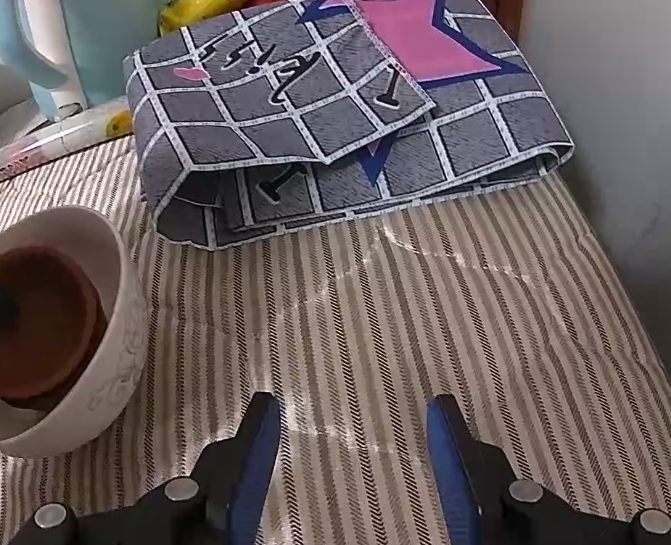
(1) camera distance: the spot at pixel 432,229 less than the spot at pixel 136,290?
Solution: no
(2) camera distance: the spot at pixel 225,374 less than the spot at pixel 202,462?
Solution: no
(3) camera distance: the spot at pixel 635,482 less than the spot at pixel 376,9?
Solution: yes
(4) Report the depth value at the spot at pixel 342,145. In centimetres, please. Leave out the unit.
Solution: 24.9
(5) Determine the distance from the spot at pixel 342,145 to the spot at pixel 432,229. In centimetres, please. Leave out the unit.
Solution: 7.0
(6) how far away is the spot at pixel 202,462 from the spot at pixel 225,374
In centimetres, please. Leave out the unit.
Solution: 11.6
